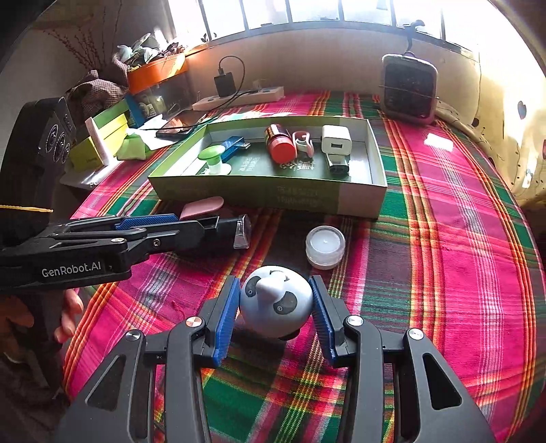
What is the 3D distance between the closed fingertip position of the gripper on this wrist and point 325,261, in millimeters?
39

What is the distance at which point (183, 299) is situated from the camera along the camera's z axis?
0.145 m

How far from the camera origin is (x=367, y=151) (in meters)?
0.231

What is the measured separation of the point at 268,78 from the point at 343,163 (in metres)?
0.498

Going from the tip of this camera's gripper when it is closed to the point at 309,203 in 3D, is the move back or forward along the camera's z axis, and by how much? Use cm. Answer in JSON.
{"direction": "forward", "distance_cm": 4.6}

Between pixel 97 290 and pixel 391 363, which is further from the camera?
pixel 97 290

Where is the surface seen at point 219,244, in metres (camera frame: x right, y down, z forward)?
(-0.040, 0.012, 0.158)

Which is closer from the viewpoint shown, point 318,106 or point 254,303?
point 254,303

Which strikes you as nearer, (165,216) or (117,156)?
(165,216)

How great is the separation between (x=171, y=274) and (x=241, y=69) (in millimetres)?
640

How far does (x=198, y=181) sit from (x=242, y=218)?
68 mm

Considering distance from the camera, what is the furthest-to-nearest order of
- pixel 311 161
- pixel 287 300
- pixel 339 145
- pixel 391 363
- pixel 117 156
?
pixel 117 156
pixel 311 161
pixel 339 145
pixel 287 300
pixel 391 363

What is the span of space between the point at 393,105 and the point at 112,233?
447 mm

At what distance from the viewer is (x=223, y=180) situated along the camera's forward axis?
0.592 feet

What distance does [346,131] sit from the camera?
0.218 meters

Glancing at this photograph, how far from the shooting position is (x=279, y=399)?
3.60 inches

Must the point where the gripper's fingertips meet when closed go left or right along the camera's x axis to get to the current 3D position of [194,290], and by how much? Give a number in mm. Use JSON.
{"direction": "left", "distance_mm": 61}

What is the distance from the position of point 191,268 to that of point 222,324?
97 mm

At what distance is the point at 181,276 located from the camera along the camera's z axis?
0.522ft

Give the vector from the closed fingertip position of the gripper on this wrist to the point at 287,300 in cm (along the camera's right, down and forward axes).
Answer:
(0.7, 0.0, -2.8)

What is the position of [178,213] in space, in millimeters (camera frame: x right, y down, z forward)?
(-101, -16, 212)

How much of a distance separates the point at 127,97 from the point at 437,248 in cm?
80.8

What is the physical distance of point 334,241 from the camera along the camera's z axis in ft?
0.459

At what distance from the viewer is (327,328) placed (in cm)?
7.5

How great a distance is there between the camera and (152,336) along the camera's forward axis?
0.069m

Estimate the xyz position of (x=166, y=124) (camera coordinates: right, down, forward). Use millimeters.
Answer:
(-235, -234, 386)

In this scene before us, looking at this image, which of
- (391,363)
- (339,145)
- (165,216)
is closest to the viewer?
(391,363)
